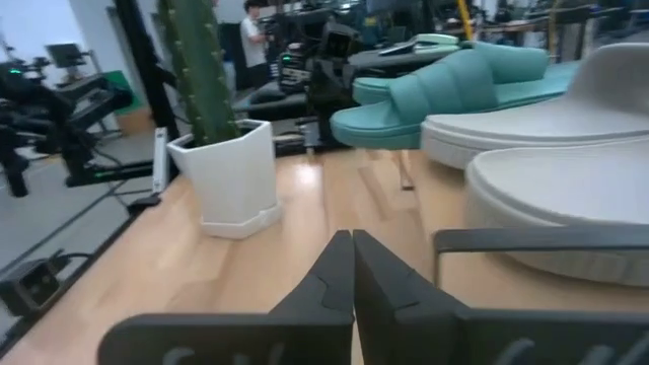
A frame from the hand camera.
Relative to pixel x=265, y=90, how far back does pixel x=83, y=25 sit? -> 321.6cm
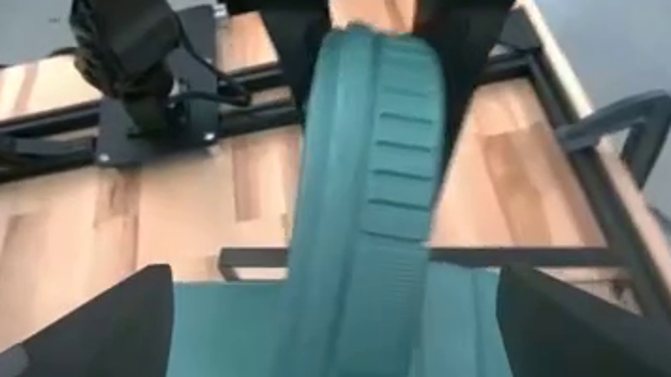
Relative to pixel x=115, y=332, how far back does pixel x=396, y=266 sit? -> 3.0cm
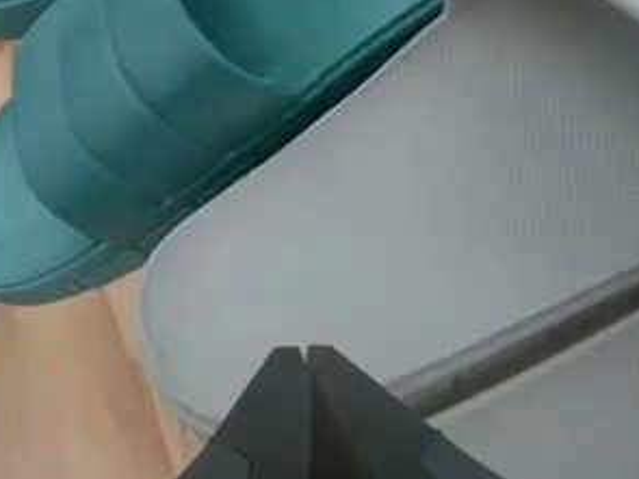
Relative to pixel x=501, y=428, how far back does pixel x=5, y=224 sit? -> 8.0cm
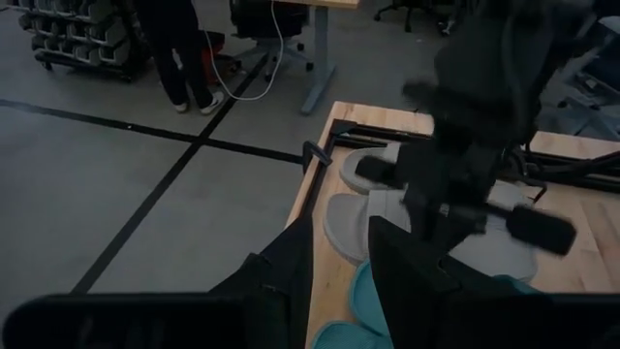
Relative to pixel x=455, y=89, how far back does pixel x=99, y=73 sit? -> 245.2cm
